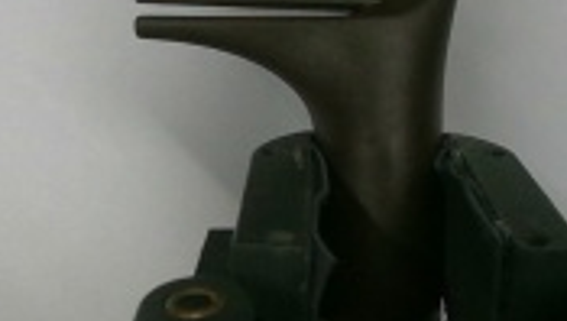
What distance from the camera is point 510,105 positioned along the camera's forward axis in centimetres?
14.0

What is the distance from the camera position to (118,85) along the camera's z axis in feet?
0.452

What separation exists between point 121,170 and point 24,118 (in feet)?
0.069

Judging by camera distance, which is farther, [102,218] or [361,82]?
[102,218]

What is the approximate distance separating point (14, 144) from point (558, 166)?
10.6 cm

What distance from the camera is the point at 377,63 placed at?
0.090 metres

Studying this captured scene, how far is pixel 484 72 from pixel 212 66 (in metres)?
0.055

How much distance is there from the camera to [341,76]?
9.2 centimetres

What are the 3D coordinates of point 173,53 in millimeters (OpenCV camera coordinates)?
(-21, -21, 139)

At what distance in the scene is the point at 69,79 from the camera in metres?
0.138

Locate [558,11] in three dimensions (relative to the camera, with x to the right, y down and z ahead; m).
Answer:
(0.058, -0.031, 0.144)

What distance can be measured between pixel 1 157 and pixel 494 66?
0.322 ft

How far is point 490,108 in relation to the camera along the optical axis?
0.459 ft

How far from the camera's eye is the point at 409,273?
9.2 centimetres

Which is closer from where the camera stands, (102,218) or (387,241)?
(387,241)

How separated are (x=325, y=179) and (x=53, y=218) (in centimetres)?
6.4

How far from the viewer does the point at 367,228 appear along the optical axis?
0.092m

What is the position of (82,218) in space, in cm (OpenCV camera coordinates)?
(-3.7, 1.1, 13.4)

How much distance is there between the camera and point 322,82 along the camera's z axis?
0.092 metres

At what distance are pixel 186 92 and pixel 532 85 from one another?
0.229 ft
